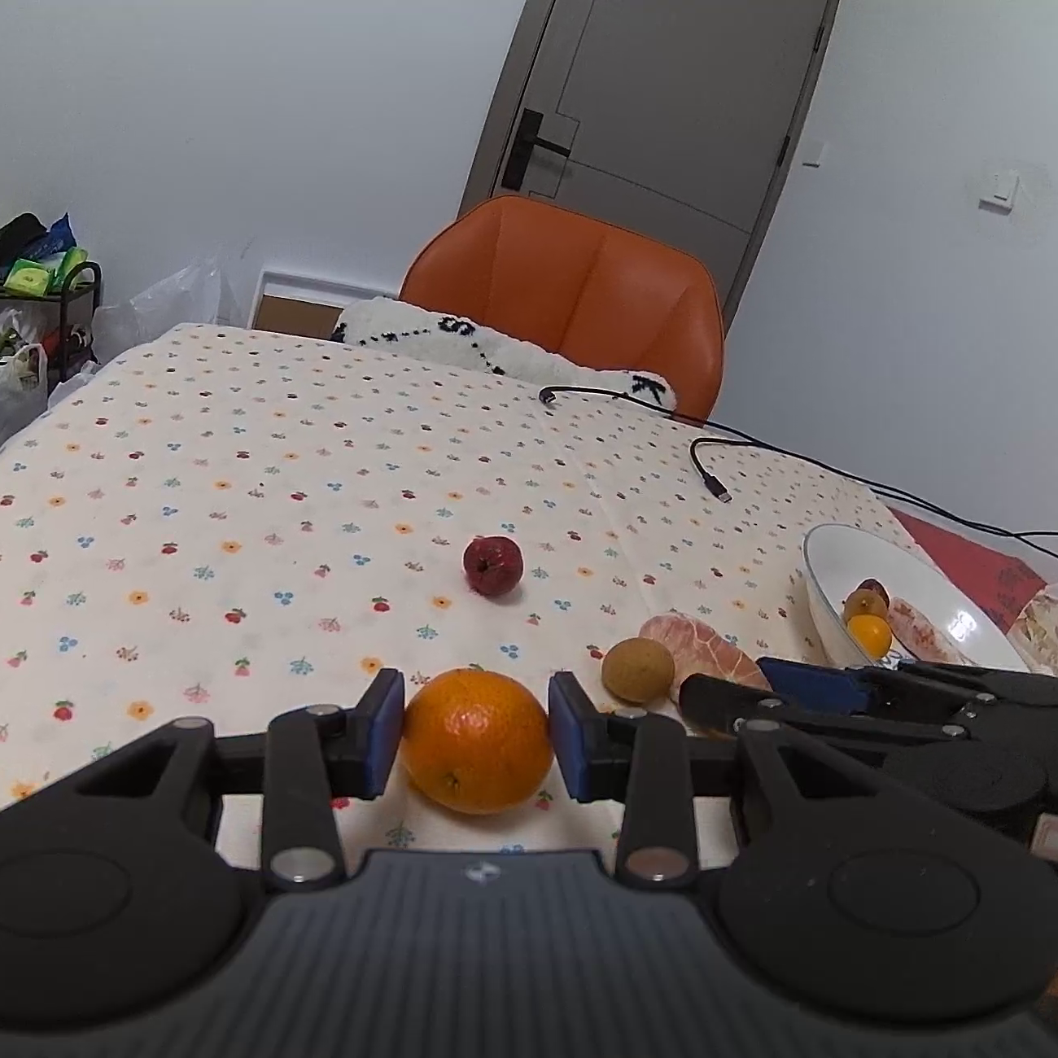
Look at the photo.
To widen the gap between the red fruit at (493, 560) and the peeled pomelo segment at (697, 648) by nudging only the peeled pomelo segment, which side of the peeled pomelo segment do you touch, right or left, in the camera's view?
left
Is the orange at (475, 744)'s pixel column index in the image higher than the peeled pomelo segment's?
no
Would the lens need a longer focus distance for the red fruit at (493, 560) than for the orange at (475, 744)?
yes
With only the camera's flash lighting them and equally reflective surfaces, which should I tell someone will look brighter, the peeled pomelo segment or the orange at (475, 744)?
the orange
